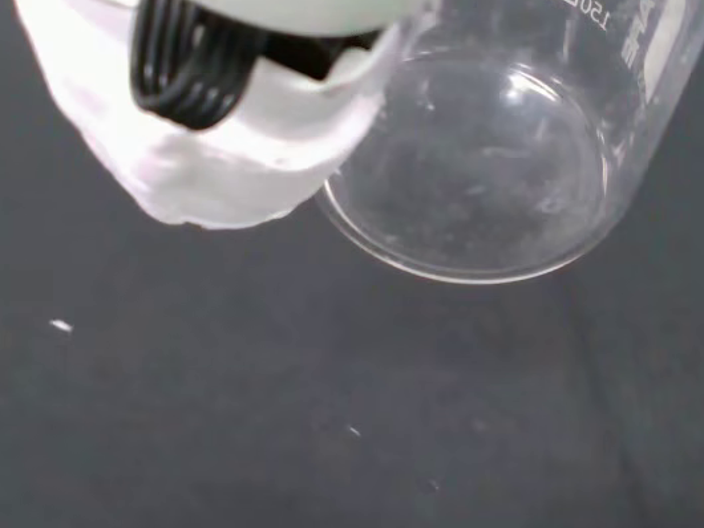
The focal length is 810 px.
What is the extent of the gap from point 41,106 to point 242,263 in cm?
9.9

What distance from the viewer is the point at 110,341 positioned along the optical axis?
20.3 centimetres

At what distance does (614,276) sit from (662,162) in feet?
0.227

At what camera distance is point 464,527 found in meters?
0.176

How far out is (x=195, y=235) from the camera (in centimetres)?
23.4

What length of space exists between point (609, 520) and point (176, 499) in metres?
0.095

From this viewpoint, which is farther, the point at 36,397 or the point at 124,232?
the point at 124,232

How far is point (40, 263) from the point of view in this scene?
22.0cm

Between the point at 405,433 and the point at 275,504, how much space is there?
35 mm

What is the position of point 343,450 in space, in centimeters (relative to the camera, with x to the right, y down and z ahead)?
(-0.2, 4.3, 18.7)

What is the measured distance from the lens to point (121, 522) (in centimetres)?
17.0

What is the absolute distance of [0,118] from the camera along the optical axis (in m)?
0.264

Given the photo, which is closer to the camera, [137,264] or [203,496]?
[203,496]

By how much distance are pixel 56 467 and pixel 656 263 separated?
0.579ft

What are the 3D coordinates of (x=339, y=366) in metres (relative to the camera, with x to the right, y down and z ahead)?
(-0.003, 0.026, 0.205)

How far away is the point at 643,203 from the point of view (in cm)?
26.8

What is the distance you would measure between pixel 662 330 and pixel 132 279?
0.146 m

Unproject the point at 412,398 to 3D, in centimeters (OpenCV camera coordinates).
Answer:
(1.5, 3.3, 20.0)

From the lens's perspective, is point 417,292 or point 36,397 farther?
point 417,292

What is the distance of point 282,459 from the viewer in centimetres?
18.4

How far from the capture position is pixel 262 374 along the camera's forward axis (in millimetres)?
201
